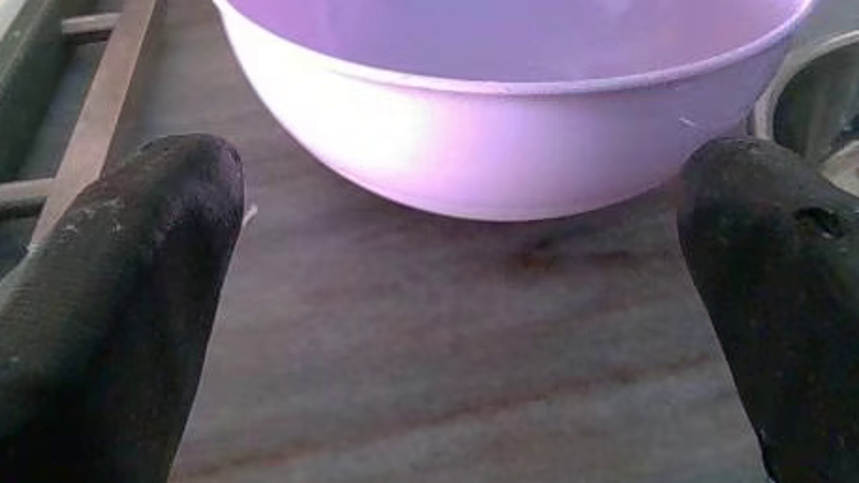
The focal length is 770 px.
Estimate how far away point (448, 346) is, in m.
0.158
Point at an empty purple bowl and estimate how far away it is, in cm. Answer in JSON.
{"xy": [512, 25], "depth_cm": 22.8}
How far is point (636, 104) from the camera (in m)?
0.125
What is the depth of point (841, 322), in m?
0.065
